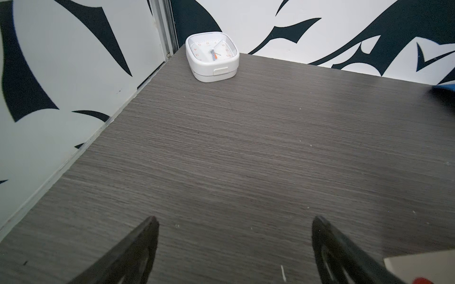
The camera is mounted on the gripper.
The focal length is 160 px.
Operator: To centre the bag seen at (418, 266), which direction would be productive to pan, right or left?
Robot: right
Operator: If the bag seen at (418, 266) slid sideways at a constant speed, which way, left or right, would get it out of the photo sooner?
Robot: right
